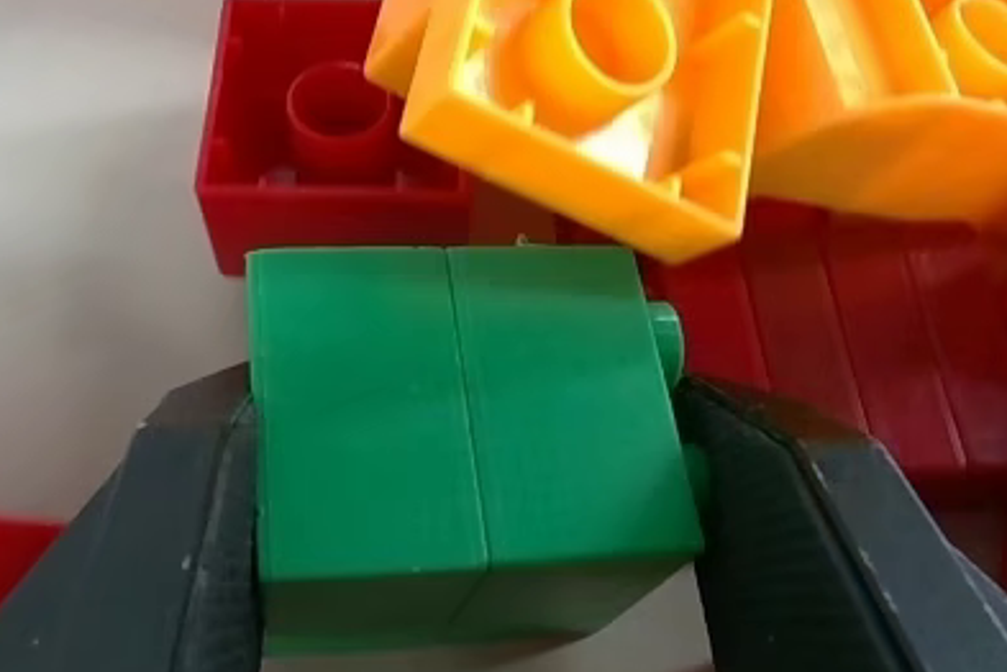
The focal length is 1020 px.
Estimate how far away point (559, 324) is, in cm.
9.6
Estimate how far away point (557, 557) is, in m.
0.085
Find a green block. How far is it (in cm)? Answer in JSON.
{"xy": [370, 504], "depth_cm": 8.5}
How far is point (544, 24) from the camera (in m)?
0.090
